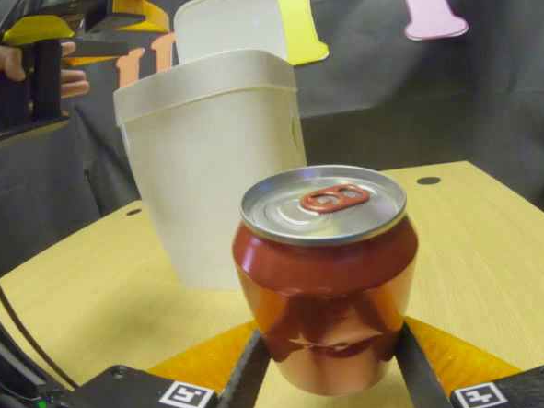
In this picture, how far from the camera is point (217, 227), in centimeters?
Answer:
~33.3 centimeters
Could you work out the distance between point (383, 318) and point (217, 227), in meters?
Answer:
~0.266 meters
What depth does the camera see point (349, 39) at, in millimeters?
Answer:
~635 millimeters
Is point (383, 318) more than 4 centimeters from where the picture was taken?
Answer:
yes
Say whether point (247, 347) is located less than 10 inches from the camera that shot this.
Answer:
yes
